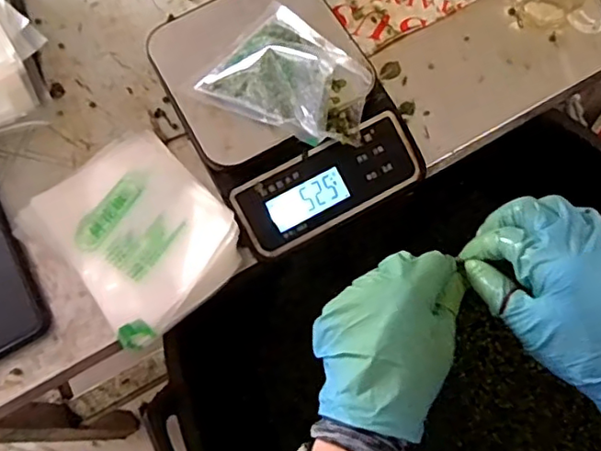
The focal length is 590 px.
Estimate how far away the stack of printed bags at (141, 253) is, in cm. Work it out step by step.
Edge pixels: (80, 167), (200, 303)
Actual size ~ 14.1 cm
Size in pixels = sqrt((200 - 80)**2 + (303 - 167)**2) = 181 px
Distance from the camera = focal length * actual size / size in pixels = 590 * 14.1 / 181 = 46.0 cm
